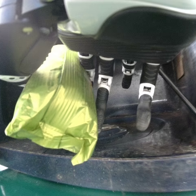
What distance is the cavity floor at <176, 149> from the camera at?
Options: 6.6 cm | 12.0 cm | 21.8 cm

12.0 cm

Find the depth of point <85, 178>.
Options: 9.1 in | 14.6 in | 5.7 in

5.7 in

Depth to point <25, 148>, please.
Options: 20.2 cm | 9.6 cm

20.2 cm

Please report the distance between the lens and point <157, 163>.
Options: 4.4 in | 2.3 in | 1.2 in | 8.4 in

4.4 in

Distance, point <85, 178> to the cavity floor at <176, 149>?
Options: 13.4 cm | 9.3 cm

9.3 cm

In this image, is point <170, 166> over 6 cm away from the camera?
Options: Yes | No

Yes

